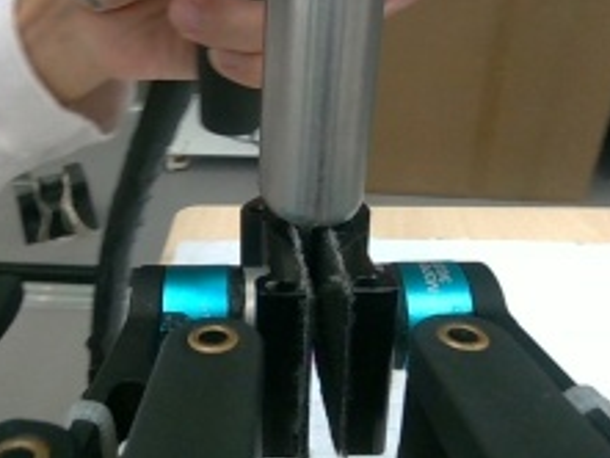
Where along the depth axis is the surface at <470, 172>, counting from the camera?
Approx. 2.074m
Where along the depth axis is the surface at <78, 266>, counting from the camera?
Approx. 1.589m
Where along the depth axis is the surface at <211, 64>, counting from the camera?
Approx. 0.193m
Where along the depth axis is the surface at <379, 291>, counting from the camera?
Approx. 0.081m
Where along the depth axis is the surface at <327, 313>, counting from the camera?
Approx. 0.087m
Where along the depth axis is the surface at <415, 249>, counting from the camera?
Approx. 0.570m
